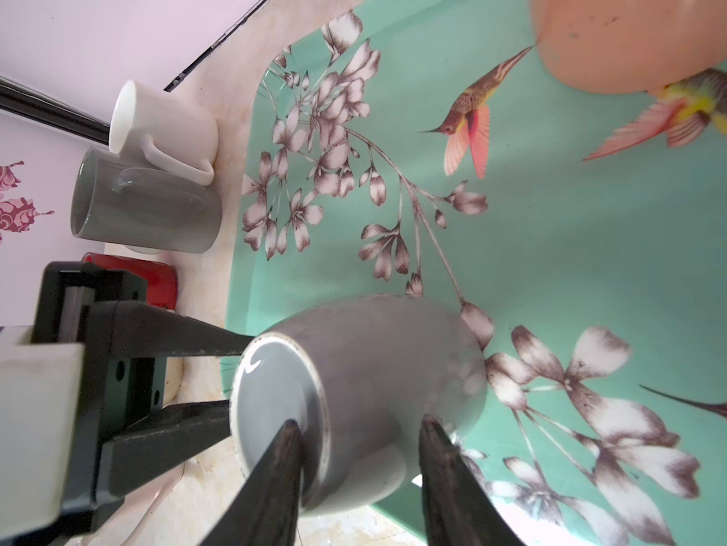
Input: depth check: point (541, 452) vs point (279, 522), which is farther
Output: point (541, 452)
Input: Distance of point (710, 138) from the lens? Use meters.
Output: 0.123 meters
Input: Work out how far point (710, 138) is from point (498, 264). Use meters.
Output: 0.092 meters
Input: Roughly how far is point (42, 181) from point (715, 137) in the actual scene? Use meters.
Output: 0.891 meters
